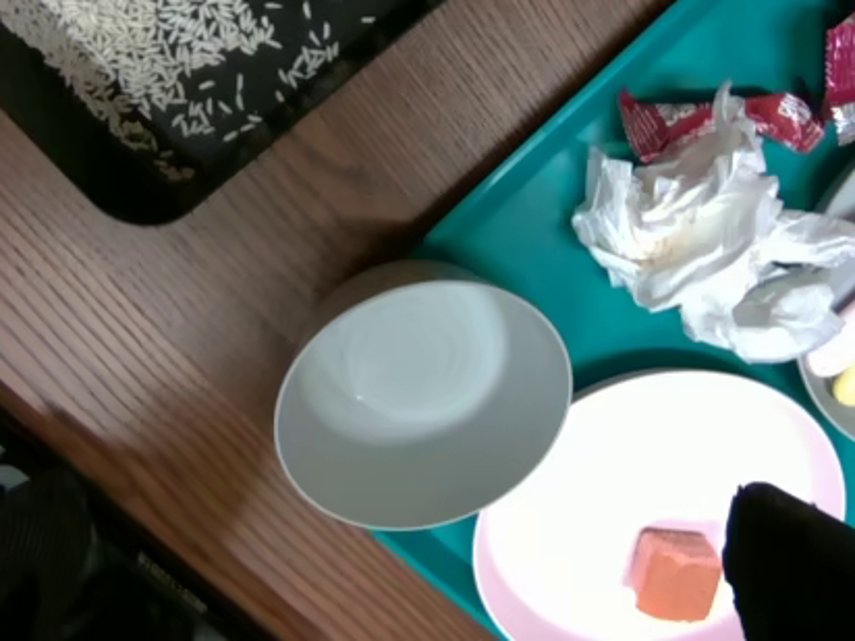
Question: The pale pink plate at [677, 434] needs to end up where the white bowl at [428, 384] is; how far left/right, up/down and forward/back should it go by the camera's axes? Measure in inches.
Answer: Left by 4.9 in; up by 1.1 in; back by 0.7 in

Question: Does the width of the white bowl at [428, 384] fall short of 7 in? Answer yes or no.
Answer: Yes

